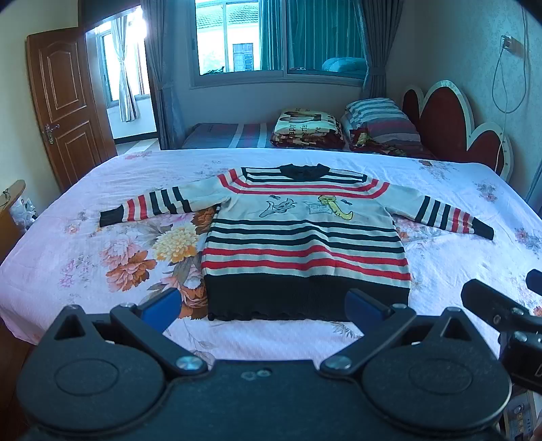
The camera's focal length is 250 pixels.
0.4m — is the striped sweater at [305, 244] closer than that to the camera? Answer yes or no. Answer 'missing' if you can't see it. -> No.
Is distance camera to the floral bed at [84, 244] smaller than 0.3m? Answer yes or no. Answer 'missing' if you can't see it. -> No.
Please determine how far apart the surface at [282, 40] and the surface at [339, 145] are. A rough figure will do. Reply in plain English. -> roughly 1.2m
